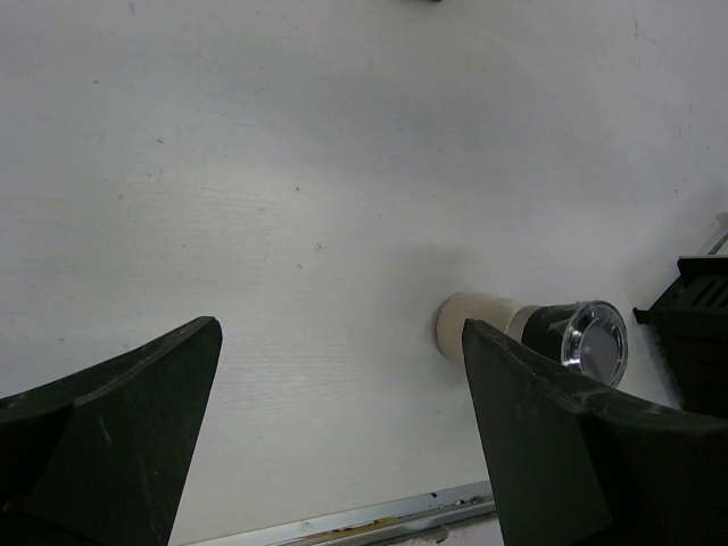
The black compartmented rack at [694, 324] is at a depth of forty-five centimetres.
Of the two, the chrome-topped shaker at [535, 330] and point [579, 223], the one nearest the camera is the chrome-topped shaker at [535, 330].
Measured from the camera, the farther of point [547, 43] and point [643, 92] is point [643, 92].
The distance from the camera to point [563, 529] is eight centimetres.
Of point [91, 175] and point [524, 269], the more distant from the viewpoint is point [524, 269].
Point [548, 46] sits forty-three centimetres from the camera.
